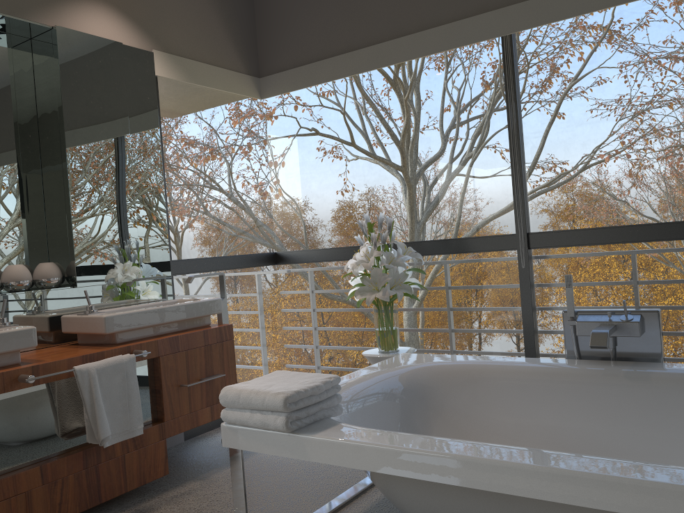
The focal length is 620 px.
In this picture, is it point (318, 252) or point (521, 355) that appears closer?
point (318, 252)

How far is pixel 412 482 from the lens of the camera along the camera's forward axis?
2013 millimetres

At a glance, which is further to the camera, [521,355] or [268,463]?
[521,355]

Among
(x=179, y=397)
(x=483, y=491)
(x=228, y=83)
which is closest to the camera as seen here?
(x=483, y=491)

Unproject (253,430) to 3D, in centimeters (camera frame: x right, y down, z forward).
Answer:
(-30, 58, 207)

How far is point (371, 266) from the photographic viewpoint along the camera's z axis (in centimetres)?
326

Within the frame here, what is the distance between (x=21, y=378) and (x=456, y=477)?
1718 mm

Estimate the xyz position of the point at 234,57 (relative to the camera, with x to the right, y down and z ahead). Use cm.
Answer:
(-73, -136, 422)

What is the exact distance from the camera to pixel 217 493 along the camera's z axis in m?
2.84

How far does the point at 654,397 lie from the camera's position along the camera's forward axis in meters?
2.40

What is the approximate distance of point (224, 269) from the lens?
404 centimetres

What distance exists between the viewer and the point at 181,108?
31.1 ft

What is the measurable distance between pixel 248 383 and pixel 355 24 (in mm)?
2660

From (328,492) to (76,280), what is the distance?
1.63 metres

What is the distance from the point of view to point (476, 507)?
1.92 m

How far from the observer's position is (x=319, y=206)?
22.3 ft

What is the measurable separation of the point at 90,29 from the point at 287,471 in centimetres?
253

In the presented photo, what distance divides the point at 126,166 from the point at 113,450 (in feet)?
5.01

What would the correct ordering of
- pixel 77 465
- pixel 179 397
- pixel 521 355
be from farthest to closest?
pixel 521 355
pixel 179 397
pixel 77 465

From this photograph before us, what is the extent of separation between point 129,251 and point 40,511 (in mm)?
1402

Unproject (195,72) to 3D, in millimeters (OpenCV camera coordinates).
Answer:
(-926, -1169, 3901)

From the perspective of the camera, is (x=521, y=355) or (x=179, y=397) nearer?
(x=179, y=397)

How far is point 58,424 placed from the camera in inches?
102
